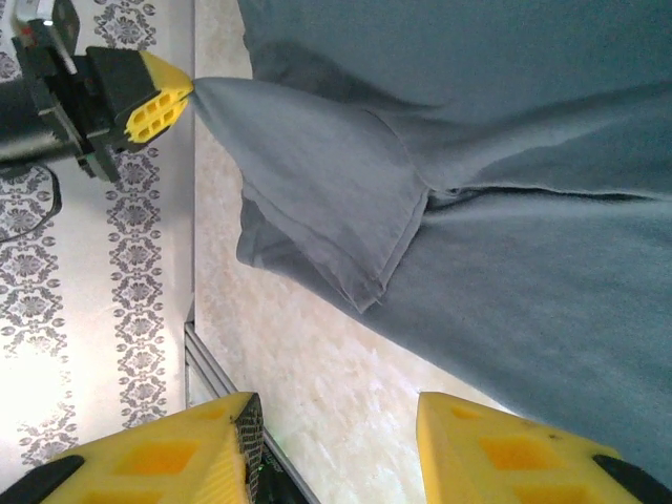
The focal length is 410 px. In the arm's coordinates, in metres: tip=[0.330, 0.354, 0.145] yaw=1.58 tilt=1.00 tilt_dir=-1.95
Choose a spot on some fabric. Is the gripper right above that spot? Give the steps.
Fabric: pixel (523, 116)
Where the gripper would land: (602, 318)
Error right in the image ≈ -0.037 m
Error up in the image ≈ 0.085 m
Image right, in the arm's axes = (cos(yaw), sin(yaw)) = (cos(1.58), sin(1.58)) = (-0.009, 1.000)
Image up, in the arm's axes = (-sin(yaw), cos(yaw)) = (-1.000, -0.009)
Move = error right · image right + error up · image up = -0.037 · (-0.009, 1.000) + 0.085 · (-1.000, -0.009) = (-0.085, -0.038) m
Target = tip + move = (0.330, 0.354) + (-0.085, -0.038) = (0.245, 0.316) m
Distance to move = √((-0.085)² + (-0.038)²) = 0.093 m
Lined up (within 0.02 m)? 0.093 ≥ 0.02, so no
